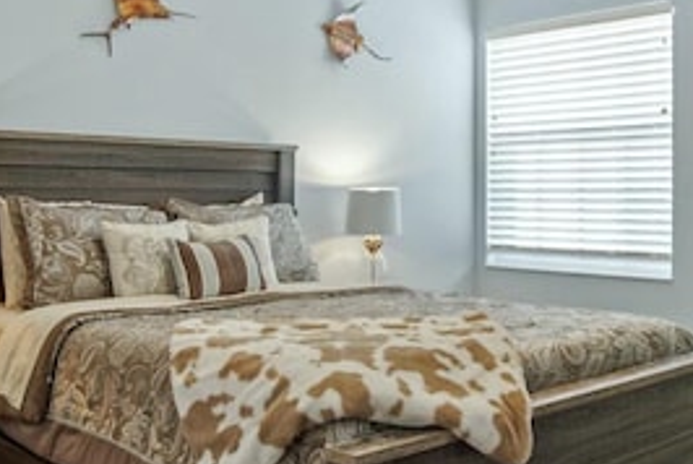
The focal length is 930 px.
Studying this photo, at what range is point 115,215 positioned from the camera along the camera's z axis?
3.77 meters

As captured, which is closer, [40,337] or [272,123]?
[40,337]

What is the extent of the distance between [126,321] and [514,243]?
3.18 m

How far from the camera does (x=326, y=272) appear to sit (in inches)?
196

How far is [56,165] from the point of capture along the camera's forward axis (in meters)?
3.89

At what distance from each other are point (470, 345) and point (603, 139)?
3116 mm

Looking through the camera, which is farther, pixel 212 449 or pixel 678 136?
pixel 678 136

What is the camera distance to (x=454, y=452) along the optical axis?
217cm

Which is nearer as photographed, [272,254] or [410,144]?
[272,254]

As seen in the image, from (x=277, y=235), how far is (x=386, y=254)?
123cm

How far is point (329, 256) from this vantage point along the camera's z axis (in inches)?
197

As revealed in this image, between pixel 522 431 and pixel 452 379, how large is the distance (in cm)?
21

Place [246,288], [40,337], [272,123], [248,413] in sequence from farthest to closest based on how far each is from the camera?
[272,123], [246,288], [40,337], [248,413]

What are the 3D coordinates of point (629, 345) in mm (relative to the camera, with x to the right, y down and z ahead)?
(860, 341, 2825)

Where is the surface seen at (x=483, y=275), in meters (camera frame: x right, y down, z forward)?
(0.86, 0.26, 5.82)

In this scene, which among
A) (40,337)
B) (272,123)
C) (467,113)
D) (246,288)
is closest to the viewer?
(40,337)

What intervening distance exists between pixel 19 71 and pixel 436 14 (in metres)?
2.63

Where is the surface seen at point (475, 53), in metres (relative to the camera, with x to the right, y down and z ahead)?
(0.82, -1.13, 5.79)

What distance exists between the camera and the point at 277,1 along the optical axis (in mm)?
4721

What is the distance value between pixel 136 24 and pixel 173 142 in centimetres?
56

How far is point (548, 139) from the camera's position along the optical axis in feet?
17.9

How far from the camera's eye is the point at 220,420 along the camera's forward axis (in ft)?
7.35

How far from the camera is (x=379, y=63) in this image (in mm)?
5234
